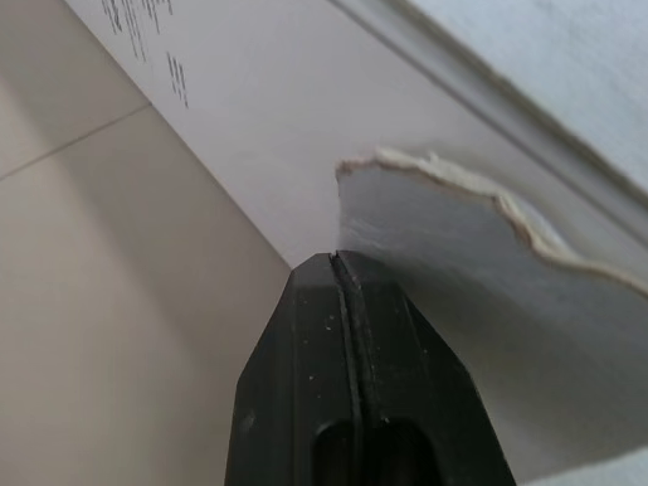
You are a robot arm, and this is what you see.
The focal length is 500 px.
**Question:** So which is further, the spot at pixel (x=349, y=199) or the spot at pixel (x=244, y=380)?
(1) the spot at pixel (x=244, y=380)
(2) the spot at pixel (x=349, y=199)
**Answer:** (2) the spot at pixel (x=349, y=199)

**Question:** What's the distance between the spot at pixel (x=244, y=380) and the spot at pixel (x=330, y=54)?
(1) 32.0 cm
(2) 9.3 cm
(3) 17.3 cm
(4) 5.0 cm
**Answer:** (4) 5.0 cm

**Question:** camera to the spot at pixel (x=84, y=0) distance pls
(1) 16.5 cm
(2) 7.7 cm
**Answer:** (1) 16.5 cm

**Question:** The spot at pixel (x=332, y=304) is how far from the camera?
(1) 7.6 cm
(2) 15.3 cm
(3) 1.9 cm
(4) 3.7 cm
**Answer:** (1) 7.6 cm

